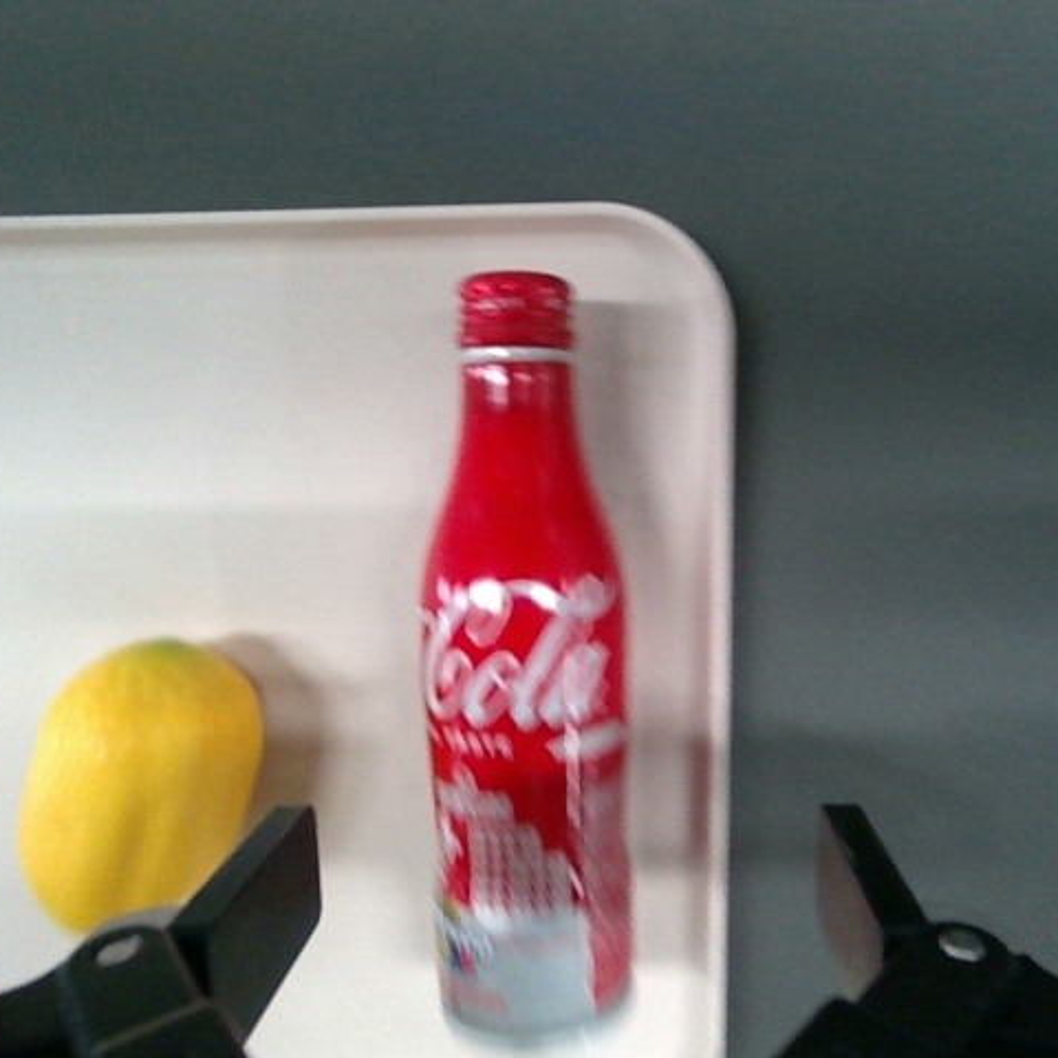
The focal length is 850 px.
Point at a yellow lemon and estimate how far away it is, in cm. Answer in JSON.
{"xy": [148, 750], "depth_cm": 21.0}
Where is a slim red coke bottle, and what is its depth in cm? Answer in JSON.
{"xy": [521, 594], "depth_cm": 19.6}
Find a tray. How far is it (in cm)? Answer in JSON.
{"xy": [177, 424], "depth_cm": 24.5}
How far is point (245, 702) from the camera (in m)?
0.24
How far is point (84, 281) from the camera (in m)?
0.24
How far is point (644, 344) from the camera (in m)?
0.24
